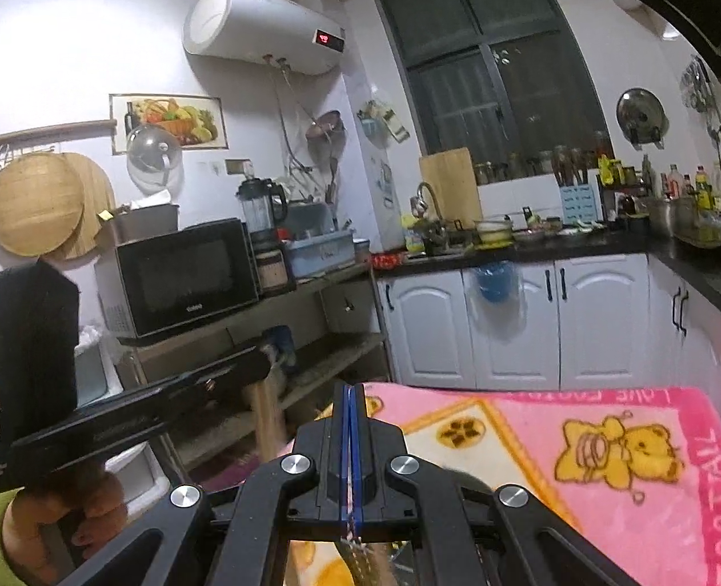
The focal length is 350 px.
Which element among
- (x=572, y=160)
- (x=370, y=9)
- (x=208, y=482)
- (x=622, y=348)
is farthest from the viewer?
(x=370, y=9)

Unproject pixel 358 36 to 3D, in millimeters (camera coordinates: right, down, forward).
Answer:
(5, -1760, 1930)

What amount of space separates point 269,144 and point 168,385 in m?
1.789

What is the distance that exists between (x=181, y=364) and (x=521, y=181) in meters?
1.879

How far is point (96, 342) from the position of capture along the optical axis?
0.707 metres

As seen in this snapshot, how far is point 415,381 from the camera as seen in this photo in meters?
1.757

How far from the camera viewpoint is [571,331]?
126.0 centimetres

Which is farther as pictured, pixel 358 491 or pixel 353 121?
pixel 353 121

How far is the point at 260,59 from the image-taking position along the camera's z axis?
4.778ft

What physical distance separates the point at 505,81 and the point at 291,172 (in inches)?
54.43

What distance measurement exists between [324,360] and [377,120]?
143.2 centimetres

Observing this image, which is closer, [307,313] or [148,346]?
[148,346]

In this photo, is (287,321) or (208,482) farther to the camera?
(287,321)

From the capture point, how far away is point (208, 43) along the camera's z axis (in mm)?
1154

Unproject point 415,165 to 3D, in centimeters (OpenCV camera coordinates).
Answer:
(33.9, -77.9, 202.5)

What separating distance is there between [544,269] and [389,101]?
4.685 ft

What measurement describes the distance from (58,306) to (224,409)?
3.771 feet

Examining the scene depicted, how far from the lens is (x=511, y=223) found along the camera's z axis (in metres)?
1.674

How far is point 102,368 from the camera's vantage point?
0.749 meters

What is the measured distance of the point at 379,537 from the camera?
0.064 meters

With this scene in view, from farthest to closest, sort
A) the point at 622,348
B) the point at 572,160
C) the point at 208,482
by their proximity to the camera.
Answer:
the point at 572,160
the point at 622,348
the point at 208,482

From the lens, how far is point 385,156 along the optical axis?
6.826ft

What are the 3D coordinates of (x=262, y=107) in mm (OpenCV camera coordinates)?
(-511, -995, 1634)
